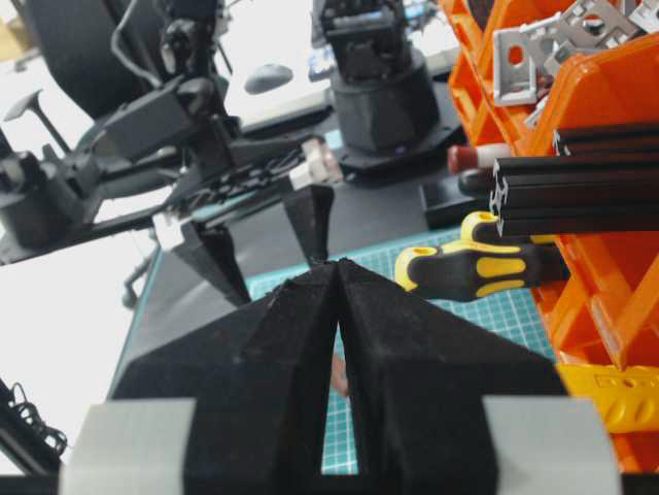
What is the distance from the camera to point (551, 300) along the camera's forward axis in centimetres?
34.4

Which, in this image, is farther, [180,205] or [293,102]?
[293,102]

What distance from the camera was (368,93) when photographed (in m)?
0.681

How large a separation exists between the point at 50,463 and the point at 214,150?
0.280 m

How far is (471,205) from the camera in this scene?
584 millimetres

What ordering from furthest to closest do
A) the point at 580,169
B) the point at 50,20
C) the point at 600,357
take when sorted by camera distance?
the point at 50,20
the point at 600,357
the point at 580,169

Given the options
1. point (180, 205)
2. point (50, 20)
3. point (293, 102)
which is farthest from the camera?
point (50, 20)

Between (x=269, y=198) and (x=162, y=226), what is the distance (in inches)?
2.73

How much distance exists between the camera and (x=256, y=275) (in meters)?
0.628

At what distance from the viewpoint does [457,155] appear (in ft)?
1.362

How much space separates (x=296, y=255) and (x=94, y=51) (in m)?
1.293

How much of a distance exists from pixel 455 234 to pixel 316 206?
0.703 feet

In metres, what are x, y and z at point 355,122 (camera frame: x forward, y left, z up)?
(0.709, -0.032, 0.143)

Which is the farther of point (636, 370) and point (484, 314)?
point (484, 314)

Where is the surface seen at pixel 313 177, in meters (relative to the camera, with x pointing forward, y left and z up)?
(0.393, 0.007, 0.046)

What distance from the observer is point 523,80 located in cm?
36.5

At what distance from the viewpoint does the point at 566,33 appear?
326 mm

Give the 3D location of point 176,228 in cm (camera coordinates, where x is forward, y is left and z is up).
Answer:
(40.5, 9.0, 1.7)

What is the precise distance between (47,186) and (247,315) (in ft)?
2.571

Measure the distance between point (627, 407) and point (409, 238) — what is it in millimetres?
351

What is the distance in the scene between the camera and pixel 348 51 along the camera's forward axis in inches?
26.37

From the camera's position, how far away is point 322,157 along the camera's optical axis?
0.393m
